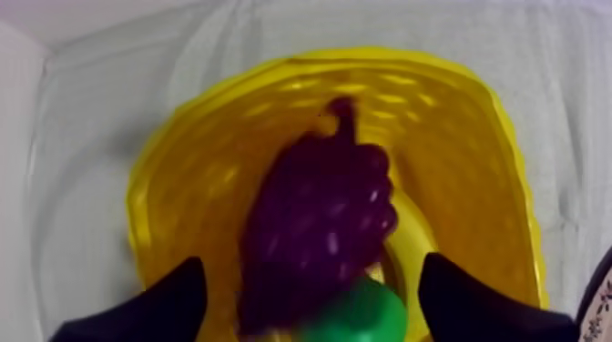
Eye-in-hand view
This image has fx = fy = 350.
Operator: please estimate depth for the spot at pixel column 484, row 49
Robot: about 263 millimetres
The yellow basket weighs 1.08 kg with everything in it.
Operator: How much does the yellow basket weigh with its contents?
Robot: 1.08 kg
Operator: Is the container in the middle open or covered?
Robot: It is open at the top, with no lid on it.
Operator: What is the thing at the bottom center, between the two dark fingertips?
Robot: A smooth, round green object
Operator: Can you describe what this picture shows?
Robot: A gripper's dark fingers reach toward a yellow basket holding a purple bunch of grapes, a round green item and a curved yellow item, all on a pale cloth.
